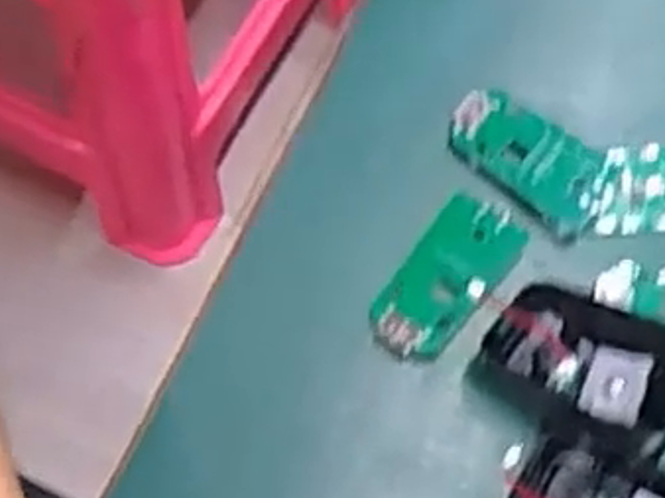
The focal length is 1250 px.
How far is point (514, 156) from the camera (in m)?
0.45
